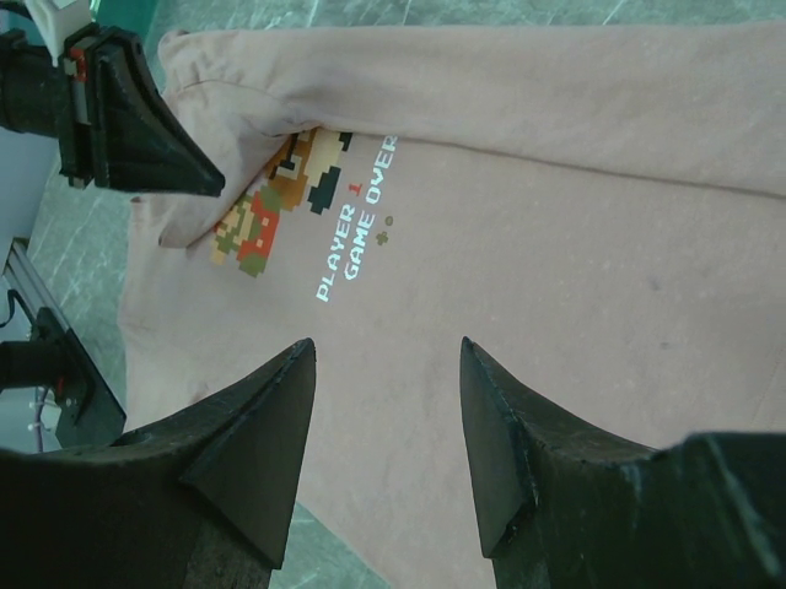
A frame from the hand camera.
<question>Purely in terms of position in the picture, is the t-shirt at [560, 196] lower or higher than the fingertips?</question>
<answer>Higher</answer>
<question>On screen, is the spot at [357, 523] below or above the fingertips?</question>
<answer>Below</answer>
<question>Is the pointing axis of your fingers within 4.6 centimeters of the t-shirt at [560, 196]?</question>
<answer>No</answer>
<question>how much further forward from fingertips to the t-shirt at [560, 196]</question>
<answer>Roughly 147 millimeters</answer>
